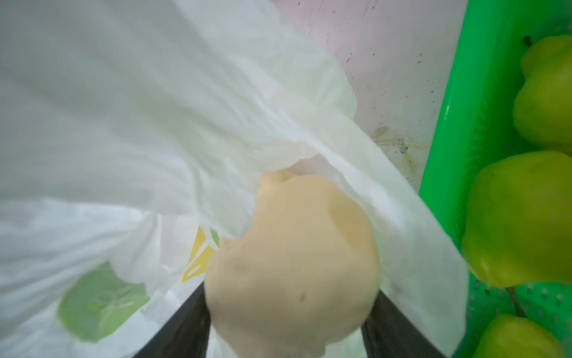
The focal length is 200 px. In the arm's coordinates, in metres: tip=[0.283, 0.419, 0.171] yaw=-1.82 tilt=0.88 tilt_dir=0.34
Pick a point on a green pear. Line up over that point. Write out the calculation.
Green pear: pixel (517, 239)
Spot straight below the gripper: (284, 289)
Gap right in the picture ≈ 0.102 m
Gap up in the picture ≈ 0.022 m
Picture right, in the arm's axes = (cos(yaw), sin(yaw)) = (cos(-1.82), sin(-1.82)) = (-0.247, -0.969)
Picture up, in the arm's axes = (-sin(yaw), cos(yaw)) = (0.969, -0.247)
Move = gap right × picture right + gap up × picture up = 0.102 × (-0.247, -0.969) + 0.022 × (0.969, -0.247) = (-0.004, -0.104) m
New position = tip + move = (0.283, 0.419) + (-0.004, -0.104) = (0.279, 0.315) m
Length of the move = √((-0.004)² + (-0.104)²) = 0.104 m
Lined up before moving (within 0.02 m)? 0.104 ≥ 0.02, so no
